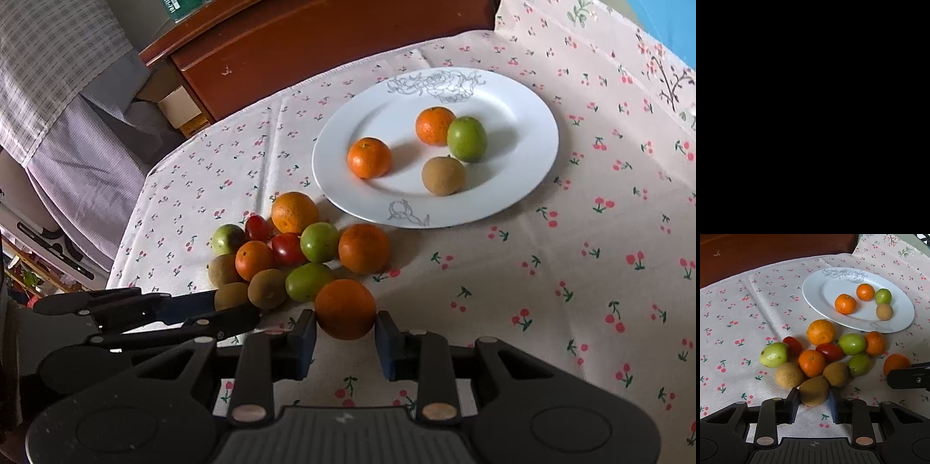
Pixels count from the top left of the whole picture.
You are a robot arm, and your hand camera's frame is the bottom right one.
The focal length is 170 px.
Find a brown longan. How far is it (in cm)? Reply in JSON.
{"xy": [814, 391], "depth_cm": 15.0}
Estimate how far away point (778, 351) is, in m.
0.176
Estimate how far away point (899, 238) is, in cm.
30.9
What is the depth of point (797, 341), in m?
0.202
